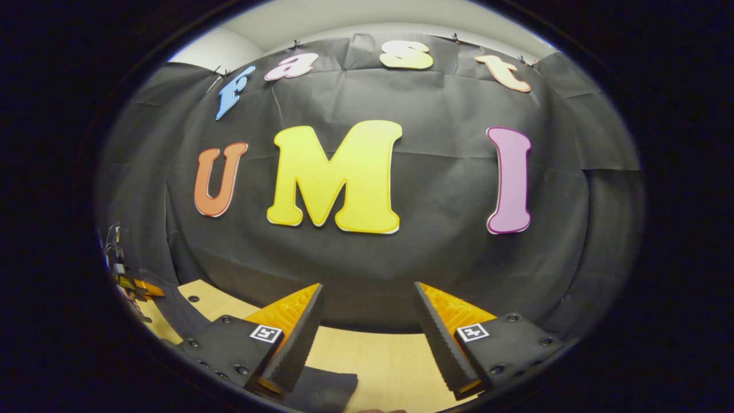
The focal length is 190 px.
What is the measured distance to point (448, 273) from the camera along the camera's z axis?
0.399m

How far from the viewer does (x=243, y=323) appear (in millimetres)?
62

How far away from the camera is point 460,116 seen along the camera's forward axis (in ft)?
1.309

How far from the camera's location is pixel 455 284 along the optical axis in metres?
0.402

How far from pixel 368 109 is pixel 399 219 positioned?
1.181 ft

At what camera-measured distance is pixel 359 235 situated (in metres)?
0.432

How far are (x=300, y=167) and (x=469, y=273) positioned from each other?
0.545m

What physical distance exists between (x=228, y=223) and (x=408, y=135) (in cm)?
64.4

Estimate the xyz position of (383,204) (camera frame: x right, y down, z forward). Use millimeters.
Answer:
(37, -17, 420)

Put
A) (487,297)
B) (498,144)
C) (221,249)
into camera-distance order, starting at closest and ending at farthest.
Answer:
(498,144)
(487,297)
(221,249)

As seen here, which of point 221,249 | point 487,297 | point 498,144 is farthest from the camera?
point 221,249

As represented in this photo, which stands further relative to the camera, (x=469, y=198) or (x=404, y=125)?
(x=404, y=125)

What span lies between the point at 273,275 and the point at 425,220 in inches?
18.48

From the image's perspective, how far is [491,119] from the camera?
1.223 feet

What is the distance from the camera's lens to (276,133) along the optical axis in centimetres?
48.3

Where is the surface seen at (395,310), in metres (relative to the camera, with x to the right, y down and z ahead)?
(0.078, 0.322, 0.449)

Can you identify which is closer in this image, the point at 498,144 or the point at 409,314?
the point at 498,144

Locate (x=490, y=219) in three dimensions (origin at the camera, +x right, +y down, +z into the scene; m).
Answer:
(0.280, 0.022, 0.354)

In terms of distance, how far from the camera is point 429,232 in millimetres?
399

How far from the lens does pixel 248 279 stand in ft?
1.619

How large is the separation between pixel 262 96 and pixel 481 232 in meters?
0.929

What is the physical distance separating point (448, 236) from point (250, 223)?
21.77 inches

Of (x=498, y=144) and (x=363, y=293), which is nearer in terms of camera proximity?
(x=498, y=144)
